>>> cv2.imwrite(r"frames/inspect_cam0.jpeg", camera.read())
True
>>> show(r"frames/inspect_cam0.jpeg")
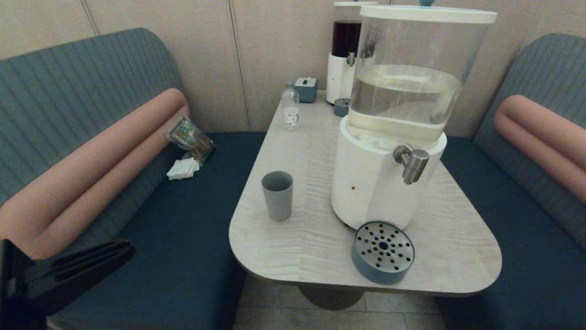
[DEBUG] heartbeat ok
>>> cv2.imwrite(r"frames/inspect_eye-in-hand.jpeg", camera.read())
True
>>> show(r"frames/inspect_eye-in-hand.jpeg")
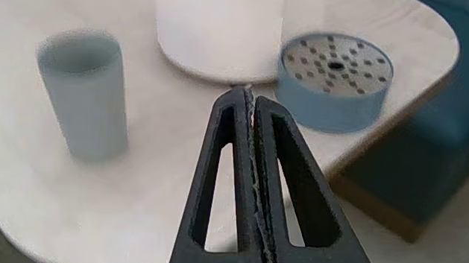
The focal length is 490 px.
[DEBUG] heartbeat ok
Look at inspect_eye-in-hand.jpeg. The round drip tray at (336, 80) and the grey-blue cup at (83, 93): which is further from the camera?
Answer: It's the round drip tray.
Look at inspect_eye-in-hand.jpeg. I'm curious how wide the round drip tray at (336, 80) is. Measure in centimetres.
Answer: Close to 11.6 cm.
